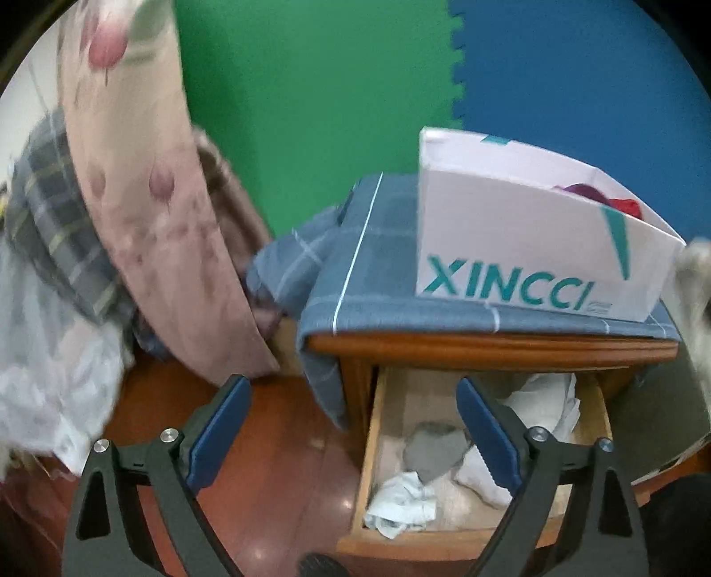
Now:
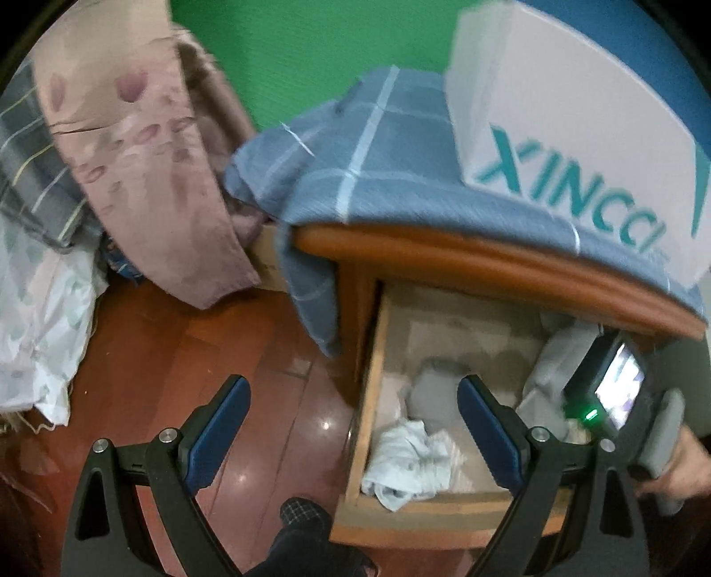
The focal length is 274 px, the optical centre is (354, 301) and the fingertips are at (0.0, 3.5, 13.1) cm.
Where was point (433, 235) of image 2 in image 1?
[392, 336]
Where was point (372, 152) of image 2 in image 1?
[355, 279]
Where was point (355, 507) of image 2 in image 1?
[359, 537]
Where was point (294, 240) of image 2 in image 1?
[305, 344]
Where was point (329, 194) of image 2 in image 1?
[324, 314]
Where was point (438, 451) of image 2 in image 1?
[428, 492]
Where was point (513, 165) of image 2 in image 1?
[447, 279]
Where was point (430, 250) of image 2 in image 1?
[394, 345]
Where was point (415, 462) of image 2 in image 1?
[408, 500]
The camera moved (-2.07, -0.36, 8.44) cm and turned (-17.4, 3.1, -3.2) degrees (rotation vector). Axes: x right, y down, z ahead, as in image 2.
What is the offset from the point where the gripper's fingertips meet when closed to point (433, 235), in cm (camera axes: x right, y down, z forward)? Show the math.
Match in image 1: (392, 336)
Lens distortion: small
With the camera's turn undone = (392, 336) rotated by (17.4, -3.1, 3.2) degrees = (377, 254)
Shift in x = 377 - 433 = -56 px
Pixels from centre = 377 - 354 = 23 px
Depth = (focal length * move right - pixels from centre * move ahead) / shift = (274 * (-2.07) - 23 * 8.44) / (-56) = (-567.18 - 194.12) / (-56) = -761.3 / (-56) = 13.6 cm
Right of the camera ~ 4.1 cm
Down from the camera ~ -3.4 cm
Offset = (right, down, depth) - fingertips = (4.1, -3.4, 13.6) - (0.0, 3.5, 13.1) = (4.1, -6.9, 0.5) cm
Is that point where the fingertips would close? no
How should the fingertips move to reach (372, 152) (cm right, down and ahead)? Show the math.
Match in image 1: (355, 279)
Lens distortion: too large to triangulate
Depth ~ 15.4 cm
Right of the camera ~ 1.1 cm
Down from the camera ~ -9.4 cm
Offset = (right, down, depth) - fingertips = (1.1, -9.4, 15.4) - (0.0, 3.5, 13.1) = (1.1, -12.9, 2.3) cm
Is that point where the fingertips would close? no
